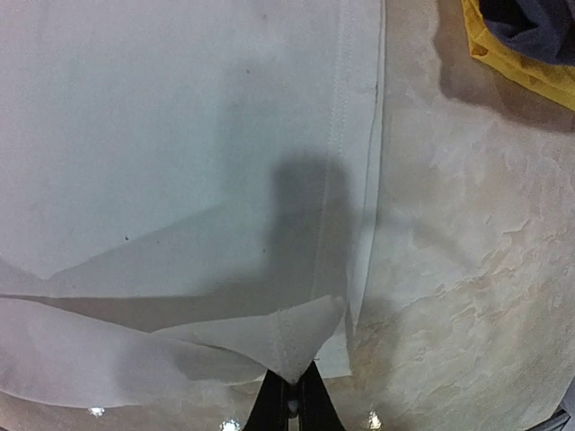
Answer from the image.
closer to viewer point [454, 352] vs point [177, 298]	Point [177, 298].
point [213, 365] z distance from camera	16.9 centimetres.
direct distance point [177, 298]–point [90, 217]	6.6 centimetres.
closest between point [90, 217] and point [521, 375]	Point [90, 217].
